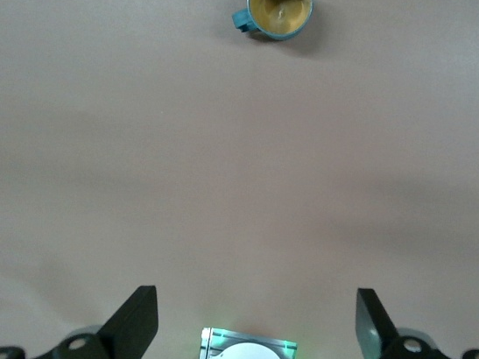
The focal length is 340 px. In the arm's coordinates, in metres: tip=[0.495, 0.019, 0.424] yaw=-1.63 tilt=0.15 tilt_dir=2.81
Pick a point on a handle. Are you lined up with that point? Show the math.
Handle: pixel (242, 17)
Spot straight below the gripper: (283, 143)
Gap right in the image: about -0.051 m
Gap up in the image: about 0.183 m
Image right, in the arm's axes = (cos(yaw), sin(yaw)) = (cos(-1.63), sin(-1.63)) = (-0.059, -0.998)
Image up, in the arm's axes = (-sin(yaw), cos(yaw)) = (0.998, -0.059)
Move = gap right * image right + gap up * image up = -0.051 * (-0.059, -0.998) + 0.183 * (0.998, -0.059) = (0.186, 0.040) m
Target = tip + move = (0.495, 0.019) + (0.186, 0.040) = (0.681, 0.059) m
Length of the move = sqrt(0.186^2 + 0.040^2) = 0.190 m
Lined up (within 0.02 m)? 0.190 >= 0.02, so no
